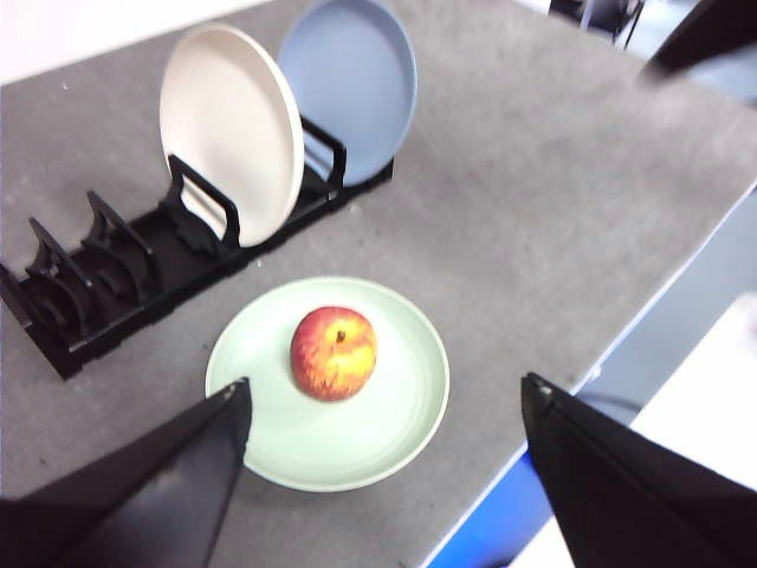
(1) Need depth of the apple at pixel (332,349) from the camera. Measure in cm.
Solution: 41.6
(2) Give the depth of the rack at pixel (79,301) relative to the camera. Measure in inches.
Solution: 18.8
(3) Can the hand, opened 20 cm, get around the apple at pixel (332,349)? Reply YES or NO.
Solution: YES
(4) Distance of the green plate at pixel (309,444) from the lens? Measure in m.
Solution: 0.430
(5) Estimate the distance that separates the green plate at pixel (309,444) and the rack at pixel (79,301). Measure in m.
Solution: 0.242
